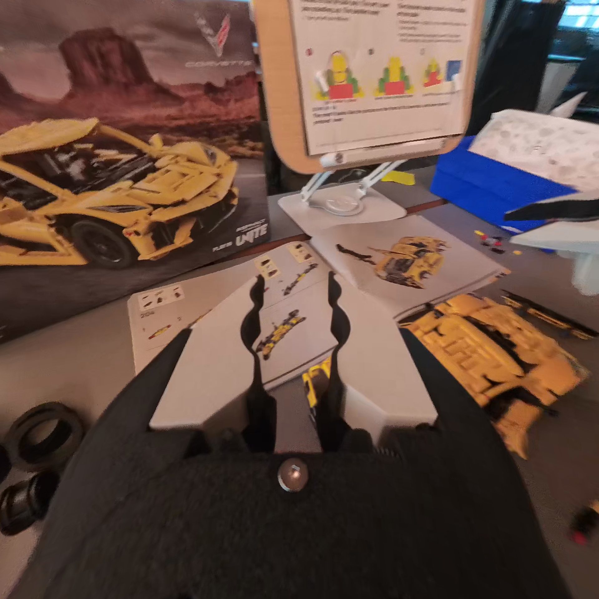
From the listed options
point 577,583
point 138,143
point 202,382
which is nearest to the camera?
point 202,382

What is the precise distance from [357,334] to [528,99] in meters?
1.753

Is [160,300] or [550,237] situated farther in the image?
[160,300]

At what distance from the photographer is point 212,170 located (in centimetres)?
30.4

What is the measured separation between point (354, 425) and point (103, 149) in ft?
1.019

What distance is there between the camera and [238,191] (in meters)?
0.338

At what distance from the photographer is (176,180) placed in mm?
286

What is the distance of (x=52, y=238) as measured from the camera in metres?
0.247

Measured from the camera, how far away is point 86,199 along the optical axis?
247 millimetres

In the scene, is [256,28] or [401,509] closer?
[401,509]

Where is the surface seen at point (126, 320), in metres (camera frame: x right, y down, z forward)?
(-0.206, 0.025, 0.300)

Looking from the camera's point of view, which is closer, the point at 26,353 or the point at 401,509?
the point at 401,509

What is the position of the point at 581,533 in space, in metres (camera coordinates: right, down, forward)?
(0.208, 0.172, 0.185)

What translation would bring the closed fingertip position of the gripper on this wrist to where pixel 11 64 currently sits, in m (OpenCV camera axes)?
(-0.207, -0.154, 0.028)

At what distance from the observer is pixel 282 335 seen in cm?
28.9

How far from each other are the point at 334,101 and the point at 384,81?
0.080 metres

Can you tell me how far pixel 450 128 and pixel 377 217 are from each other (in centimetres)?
16.8

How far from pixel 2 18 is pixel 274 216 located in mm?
344

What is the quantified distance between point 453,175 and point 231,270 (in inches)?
19.40

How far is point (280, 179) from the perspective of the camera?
206.9 cm

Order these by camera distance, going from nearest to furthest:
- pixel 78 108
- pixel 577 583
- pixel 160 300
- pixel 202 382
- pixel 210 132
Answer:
pixel 202 382, pixel 577 583, pixel 78 108, pixel 210 132, pixel 160 300

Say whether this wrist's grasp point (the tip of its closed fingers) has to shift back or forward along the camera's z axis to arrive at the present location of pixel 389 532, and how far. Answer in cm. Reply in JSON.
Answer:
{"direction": "back", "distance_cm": 11.0}

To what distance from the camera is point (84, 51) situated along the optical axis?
19.7 centimetres

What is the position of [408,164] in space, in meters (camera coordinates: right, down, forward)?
(0.485, -0.597, 1.114)

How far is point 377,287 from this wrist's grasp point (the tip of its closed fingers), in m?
0.214

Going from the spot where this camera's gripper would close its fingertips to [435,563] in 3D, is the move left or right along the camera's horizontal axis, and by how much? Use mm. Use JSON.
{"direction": "right", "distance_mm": 21}

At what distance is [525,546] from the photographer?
0.044m
